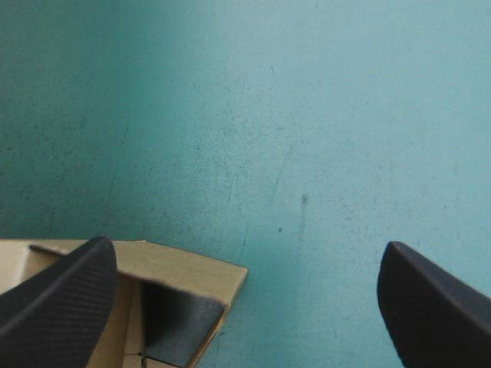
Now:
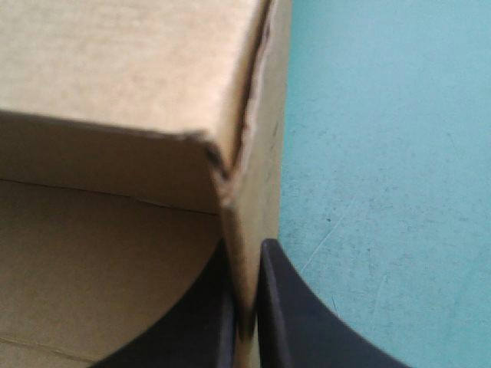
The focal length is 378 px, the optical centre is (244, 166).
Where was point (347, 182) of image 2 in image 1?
[207, 119]
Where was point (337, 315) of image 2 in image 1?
[210, 206]
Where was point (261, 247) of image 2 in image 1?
on the gripper
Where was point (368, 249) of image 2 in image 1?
[224, 162]
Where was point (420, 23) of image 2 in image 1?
out of view
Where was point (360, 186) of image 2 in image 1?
[215, 120]
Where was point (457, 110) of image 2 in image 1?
[277, 45]
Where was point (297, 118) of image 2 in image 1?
[165, 74]
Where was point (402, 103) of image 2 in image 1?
[239, 46]
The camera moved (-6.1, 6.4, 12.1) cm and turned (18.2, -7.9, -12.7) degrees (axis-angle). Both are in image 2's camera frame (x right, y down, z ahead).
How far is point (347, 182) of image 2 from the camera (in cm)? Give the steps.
Same point in image 1: (207, 119)
Lens distortion: small
Corrected for the turn = (207, 119) rotated by (-18.2, 7.9, 12.7) degrees = (257, 238)
Parallax in x = 257 - 347 = -90 px
Pixels from centre = 257 - 244 = 13 px
Depth = (focal length × move right - pixels from centre × move ahead) / parallax = (378 × (-6.1) - 13 × 12.1) / (-90) = (-2305.8 - 157.3) / (-90) = -2463.1 / (-90) = 27.4 cm
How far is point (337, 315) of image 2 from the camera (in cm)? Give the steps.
Same point in image 1: (210, 206)
Lens distortion: small
Corrected for the turn = (210, 206) rotated by (-18.2, 7.9, 12.7) degrees = (239, 331)
Parallax in x = 239 - 337 = -98 px
Pixels from centre = 239 - 244 = -5 px
Depth = (focal length × move right - pixels from centre × move ahead) / parallax = (378 × (-6.1) - (-5) × 12.1) / (-98) = (-2305.8 - (-60.5)) / (-98) = -2245.3 / (-98) = 22.9 cm
